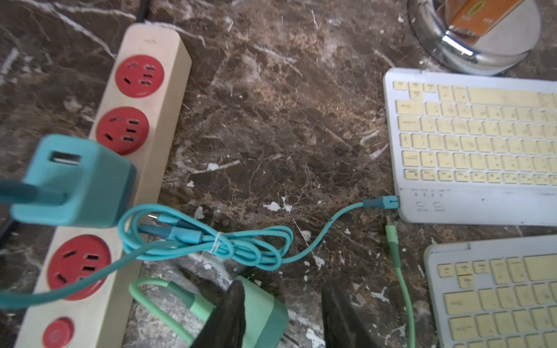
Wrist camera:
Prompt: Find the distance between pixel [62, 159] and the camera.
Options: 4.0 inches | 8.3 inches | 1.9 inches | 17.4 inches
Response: 4.0 inches

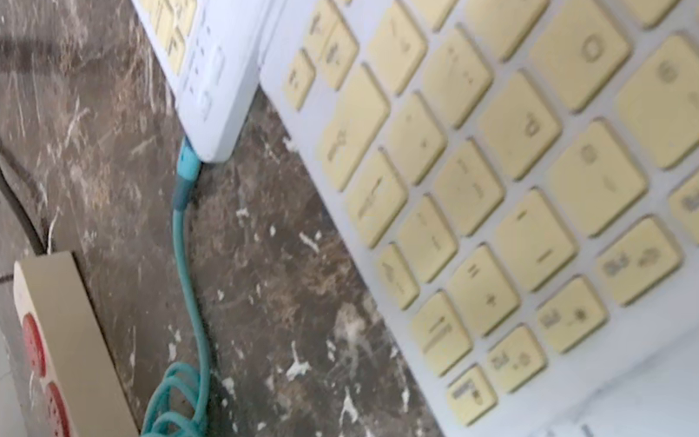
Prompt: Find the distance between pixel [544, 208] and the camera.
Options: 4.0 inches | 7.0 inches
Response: 4.0 inches

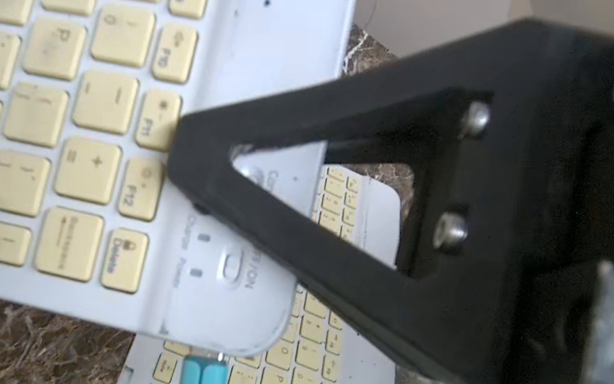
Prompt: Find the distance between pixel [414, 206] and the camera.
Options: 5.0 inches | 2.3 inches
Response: 5.0 inches

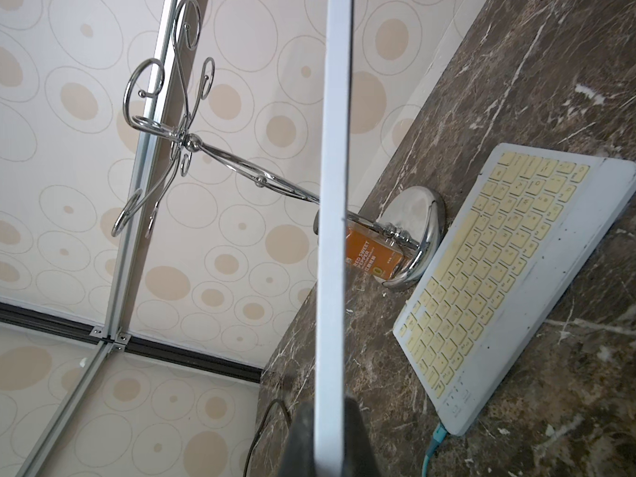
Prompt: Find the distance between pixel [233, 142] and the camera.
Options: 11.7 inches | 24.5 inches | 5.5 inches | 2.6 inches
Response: 24.5 inches

